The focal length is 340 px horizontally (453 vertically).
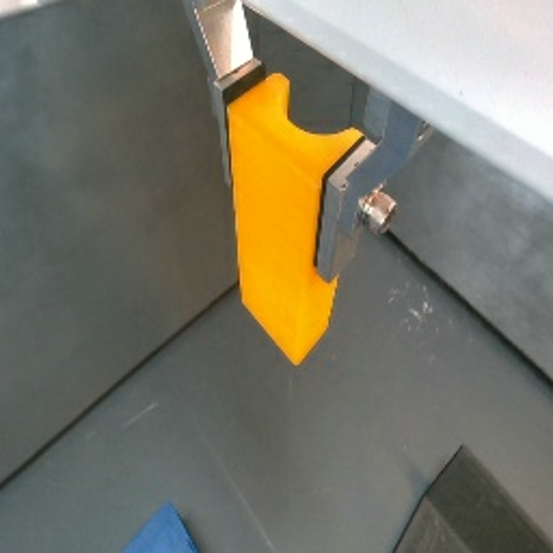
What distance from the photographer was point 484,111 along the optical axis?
0.211 ft

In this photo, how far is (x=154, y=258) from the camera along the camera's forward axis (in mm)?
283

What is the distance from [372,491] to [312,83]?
30.1 cm

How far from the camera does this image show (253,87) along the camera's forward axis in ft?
0.432

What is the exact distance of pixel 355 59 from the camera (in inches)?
3.16

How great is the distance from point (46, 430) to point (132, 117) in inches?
7.53

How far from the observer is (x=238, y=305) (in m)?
0.324

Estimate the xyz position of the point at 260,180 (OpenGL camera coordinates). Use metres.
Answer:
(-0.004, 0.028, -0.133)

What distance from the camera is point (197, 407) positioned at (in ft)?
0.906

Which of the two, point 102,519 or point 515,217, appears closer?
point 102,519

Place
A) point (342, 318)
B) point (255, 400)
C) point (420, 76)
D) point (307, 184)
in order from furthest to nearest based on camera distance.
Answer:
point (342, 318) → point (255, 400) → point (307, 184) → point (420, 76)

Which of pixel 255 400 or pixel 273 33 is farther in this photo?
pixel 273 33

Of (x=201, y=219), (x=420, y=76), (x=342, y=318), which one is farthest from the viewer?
(x=342, y=318)

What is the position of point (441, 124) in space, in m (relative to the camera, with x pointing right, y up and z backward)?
(0.037, 0.025, -0.072)

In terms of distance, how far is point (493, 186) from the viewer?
32.4 centimetres

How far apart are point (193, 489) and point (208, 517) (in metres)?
0.019

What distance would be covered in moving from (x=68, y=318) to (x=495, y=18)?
27.7 cm

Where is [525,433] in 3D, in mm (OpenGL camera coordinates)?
(217, -100, -283)

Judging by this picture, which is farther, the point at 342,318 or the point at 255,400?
the point at 342,318

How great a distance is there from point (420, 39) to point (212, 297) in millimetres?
264

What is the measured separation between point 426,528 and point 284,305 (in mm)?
179

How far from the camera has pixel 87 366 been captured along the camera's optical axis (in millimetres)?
260

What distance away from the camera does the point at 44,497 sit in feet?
0.782
